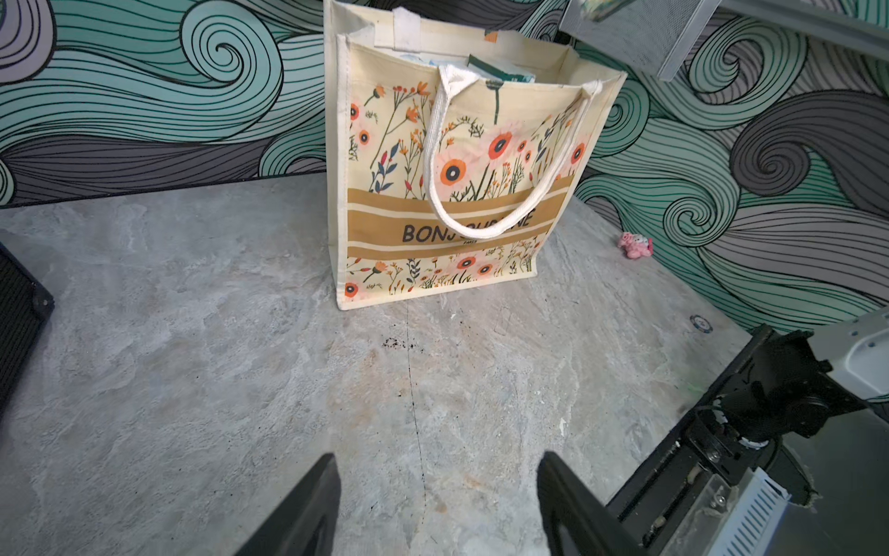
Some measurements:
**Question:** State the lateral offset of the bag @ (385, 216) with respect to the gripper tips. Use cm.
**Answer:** Left by 6.2 centimeters.

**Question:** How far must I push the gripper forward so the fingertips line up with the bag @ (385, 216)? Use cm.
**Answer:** Approx. 29.6 centimeters.

